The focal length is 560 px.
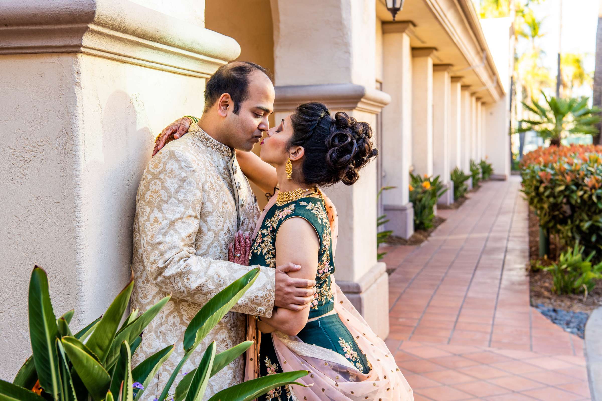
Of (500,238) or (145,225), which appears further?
(500,238)

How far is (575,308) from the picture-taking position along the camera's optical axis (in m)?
5.68

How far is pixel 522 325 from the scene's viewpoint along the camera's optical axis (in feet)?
16.9

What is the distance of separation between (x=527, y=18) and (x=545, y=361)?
36.8 meters

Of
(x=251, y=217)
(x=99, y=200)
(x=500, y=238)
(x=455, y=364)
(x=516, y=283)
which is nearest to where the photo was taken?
(x=99, y=200)

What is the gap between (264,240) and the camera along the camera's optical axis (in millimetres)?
1971

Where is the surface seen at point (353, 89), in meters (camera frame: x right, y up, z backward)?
(0.36, 0.75, -3.81)

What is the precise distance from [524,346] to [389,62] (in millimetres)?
5974

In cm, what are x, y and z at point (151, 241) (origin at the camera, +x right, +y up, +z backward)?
(-47, -13, -178)

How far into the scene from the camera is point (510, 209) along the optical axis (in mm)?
14242

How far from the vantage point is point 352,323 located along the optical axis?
7.30 feet

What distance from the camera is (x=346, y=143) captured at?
1942mm

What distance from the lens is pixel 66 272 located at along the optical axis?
174cm

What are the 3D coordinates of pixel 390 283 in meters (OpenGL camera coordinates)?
(1.06, -0.99, -6.69)

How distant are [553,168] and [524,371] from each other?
3596 millimetres

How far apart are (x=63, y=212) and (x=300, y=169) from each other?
31.5 inches

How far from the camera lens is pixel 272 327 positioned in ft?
6.59

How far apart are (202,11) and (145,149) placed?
72 cm

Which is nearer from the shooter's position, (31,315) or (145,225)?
(31,315)

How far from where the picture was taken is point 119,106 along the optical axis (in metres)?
1.87

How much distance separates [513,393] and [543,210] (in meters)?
3.90

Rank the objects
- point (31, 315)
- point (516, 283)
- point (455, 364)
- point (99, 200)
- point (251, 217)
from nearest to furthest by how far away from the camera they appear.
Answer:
1. point (31, 315)
2. point (99, 200)
3. point (251, 217)
4. point (455, 364)
5. point (516, 283)

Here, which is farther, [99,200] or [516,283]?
[516,283]
